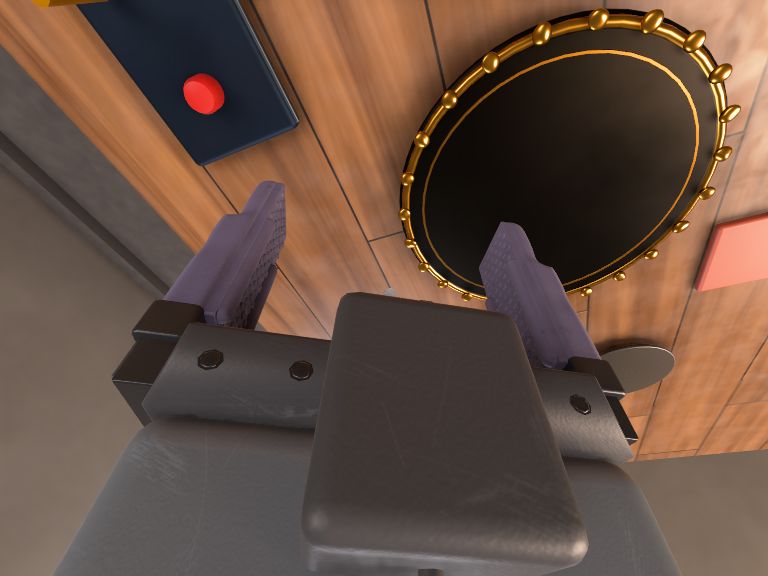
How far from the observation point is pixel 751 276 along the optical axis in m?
0.40

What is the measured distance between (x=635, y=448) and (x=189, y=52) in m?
1.02

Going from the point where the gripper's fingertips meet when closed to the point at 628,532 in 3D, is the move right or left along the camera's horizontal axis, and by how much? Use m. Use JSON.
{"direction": "right", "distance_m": 0.038}

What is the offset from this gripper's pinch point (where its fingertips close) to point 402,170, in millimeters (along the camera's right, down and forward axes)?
(15, -88, 175)

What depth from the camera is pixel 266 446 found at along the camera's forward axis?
0.185 feet

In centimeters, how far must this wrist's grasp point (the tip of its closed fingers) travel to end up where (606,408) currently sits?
10.8

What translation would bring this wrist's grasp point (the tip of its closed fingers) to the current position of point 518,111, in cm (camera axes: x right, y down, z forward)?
(10.6, -11.5, 11.6)

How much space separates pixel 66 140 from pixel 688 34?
1.55 metres

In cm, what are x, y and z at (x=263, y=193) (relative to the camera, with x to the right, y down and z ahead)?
(-4.7, -3.7, 13.1)

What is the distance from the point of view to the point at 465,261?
378 millimetres

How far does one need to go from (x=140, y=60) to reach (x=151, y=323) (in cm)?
28.9

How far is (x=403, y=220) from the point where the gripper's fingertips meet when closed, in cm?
19.6

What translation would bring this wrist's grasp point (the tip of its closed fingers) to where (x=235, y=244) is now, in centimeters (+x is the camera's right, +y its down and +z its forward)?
(-5.0, 1.3, -4.9)

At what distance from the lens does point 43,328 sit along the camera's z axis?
110.9 cm

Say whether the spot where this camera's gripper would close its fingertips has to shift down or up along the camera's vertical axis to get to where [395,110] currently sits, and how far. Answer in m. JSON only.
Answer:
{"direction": "up", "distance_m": 0.128}

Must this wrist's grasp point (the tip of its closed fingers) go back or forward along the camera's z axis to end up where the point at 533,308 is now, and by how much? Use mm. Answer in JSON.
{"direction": "back", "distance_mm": 44}

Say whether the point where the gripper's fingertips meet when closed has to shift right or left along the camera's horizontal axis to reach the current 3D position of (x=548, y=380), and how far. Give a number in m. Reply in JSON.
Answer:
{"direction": "right", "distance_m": 0.035}

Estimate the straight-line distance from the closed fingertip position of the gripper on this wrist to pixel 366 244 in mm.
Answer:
240

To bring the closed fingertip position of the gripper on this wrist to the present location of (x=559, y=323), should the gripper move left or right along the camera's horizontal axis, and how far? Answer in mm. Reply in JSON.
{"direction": "right", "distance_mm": 52}

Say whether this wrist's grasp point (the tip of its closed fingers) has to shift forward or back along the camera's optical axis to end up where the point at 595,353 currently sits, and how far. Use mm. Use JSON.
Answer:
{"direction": "back", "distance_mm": 56}
